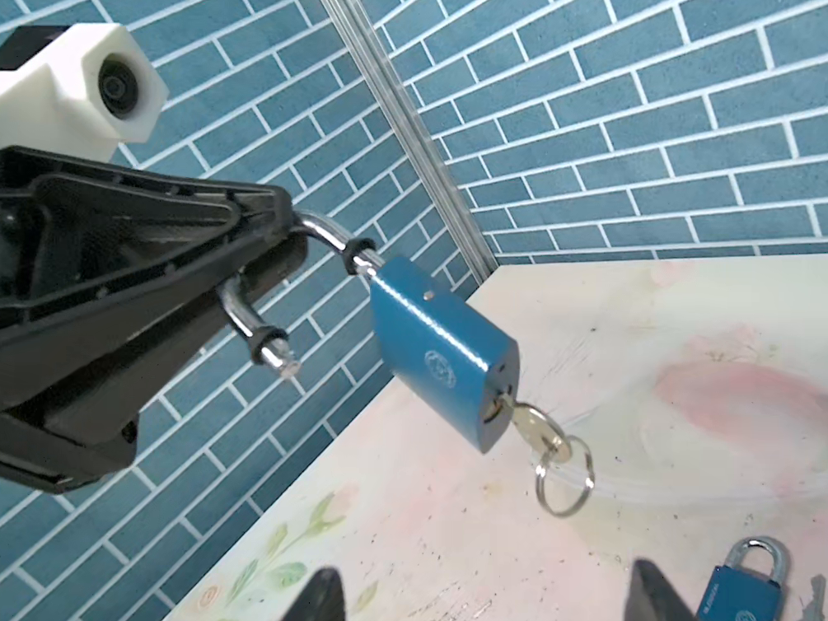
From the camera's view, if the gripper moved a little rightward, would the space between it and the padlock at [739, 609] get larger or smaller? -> Smaller.
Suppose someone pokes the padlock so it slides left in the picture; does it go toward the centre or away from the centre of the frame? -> Toward the centre.
